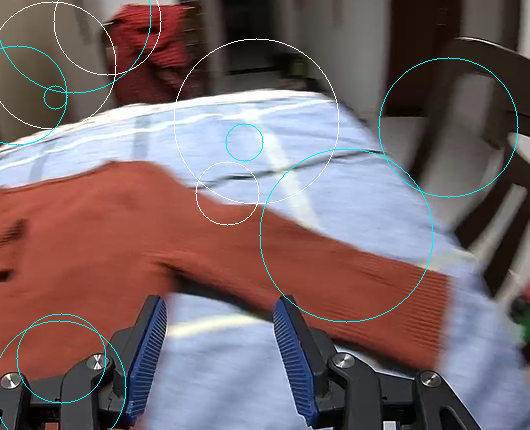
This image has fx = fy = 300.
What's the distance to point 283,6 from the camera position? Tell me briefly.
276.0 cm or so.
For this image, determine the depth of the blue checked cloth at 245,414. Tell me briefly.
Around 14.5 cm.
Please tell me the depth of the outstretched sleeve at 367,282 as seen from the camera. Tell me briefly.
Approximately 20.8 cm.
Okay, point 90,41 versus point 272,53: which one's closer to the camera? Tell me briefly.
That would be point 90,41.
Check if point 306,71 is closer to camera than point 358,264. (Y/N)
N
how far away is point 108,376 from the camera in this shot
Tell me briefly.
It's roughly 6.6 cm from the lens.
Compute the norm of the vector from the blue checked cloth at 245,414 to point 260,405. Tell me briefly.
1.0 cm or so.
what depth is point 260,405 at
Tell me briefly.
Estimated at 14.9 cm.
